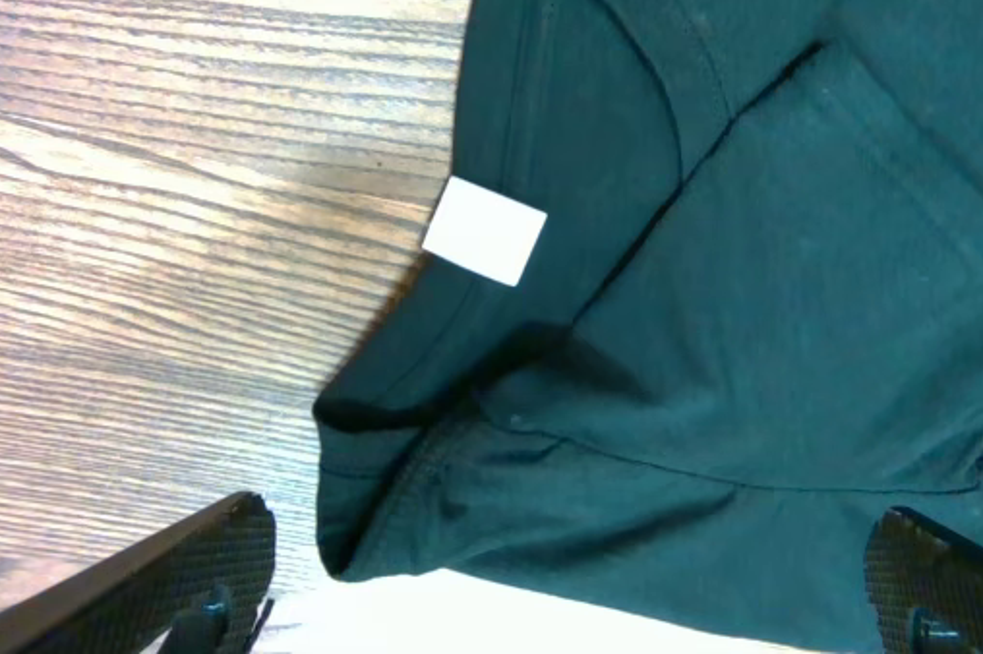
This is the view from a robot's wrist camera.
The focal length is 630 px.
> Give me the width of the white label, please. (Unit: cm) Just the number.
3.4
